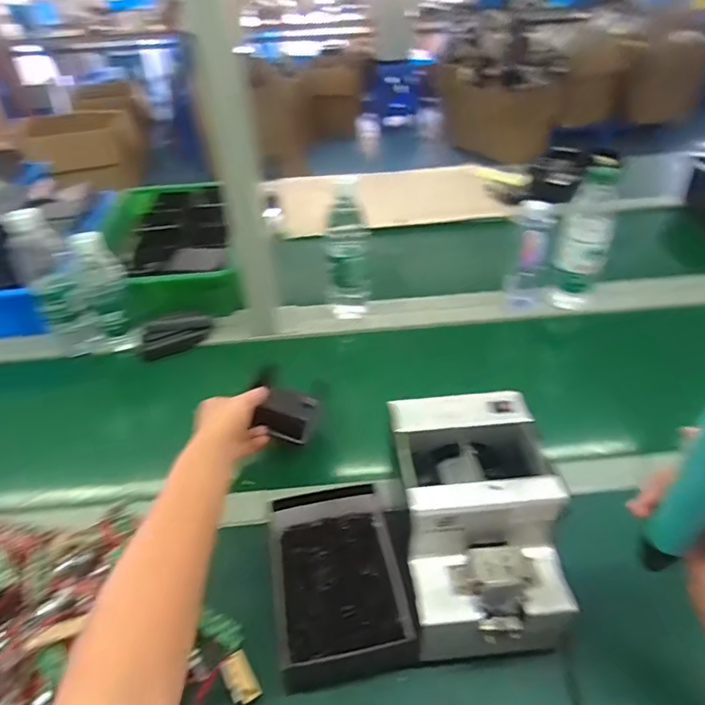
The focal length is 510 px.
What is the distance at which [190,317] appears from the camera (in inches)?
32.54

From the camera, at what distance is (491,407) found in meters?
0.48

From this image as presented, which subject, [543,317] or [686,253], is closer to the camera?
[543,317]

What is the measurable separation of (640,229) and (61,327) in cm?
114.9

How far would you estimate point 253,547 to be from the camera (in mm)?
509

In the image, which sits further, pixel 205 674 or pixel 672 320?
pixel 672 320

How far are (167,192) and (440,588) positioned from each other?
3.270 ft

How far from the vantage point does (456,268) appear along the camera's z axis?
1.21 m

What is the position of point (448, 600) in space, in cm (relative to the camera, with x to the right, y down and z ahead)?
(7.7, 20.0, 41.6)

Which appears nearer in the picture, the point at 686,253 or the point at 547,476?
the point at 547,476

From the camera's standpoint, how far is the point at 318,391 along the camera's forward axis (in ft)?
3.00

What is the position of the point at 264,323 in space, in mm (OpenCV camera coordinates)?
(-143, -47, 833)

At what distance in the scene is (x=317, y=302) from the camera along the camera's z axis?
86.4cm

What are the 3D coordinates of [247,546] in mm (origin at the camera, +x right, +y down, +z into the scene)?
(-104, 192, 512)

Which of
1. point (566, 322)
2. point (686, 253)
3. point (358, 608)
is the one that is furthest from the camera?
point (686, 253)

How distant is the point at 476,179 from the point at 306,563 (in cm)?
114.4

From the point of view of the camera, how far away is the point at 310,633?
456 mm

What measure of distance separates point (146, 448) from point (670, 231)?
1.17 meters

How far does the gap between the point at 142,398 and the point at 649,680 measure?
86.3cm

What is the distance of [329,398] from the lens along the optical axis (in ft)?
3.03

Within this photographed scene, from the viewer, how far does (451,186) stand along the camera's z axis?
4.666 ft

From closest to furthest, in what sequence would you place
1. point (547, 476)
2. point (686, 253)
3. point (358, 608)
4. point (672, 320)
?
point (547, 476) → point (358, 608) → point (672, 320) → point (686, 253)

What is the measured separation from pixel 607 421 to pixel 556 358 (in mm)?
189
